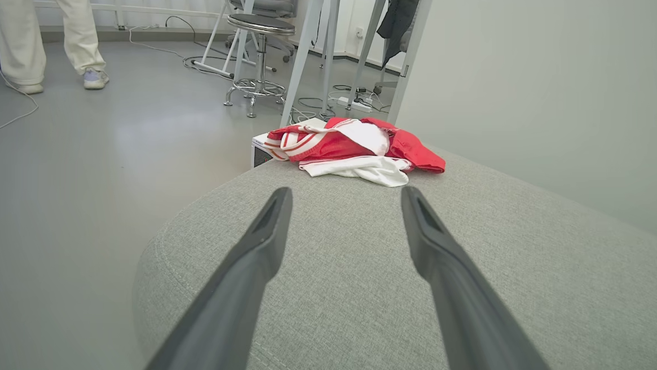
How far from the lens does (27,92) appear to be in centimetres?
122.0

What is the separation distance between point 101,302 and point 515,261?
768 mm

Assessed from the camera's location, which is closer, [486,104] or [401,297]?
[401,297]

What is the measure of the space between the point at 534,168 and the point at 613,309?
522 mm

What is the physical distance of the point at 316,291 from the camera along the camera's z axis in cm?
25.3

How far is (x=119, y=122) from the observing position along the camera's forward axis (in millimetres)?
1200

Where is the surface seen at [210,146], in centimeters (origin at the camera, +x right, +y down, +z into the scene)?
(-49.3, -16.2, 115.8)

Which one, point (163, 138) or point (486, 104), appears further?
point (163, 138)

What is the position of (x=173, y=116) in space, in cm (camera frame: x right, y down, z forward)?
(-75.5, -33.8, 134.4)

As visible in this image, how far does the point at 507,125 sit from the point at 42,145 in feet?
5.055

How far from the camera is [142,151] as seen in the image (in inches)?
41.42

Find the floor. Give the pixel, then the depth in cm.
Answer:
(117, 142), 108.1 cm

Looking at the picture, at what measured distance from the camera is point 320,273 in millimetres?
267

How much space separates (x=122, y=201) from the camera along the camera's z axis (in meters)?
0.830

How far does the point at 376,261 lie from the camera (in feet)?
0.923

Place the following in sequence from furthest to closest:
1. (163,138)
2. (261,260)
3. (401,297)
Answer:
1. (163,138)
2. (401,297)
3. (261,260)

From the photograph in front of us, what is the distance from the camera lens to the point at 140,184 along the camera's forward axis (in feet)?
2.964

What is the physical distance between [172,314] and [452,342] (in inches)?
10.81
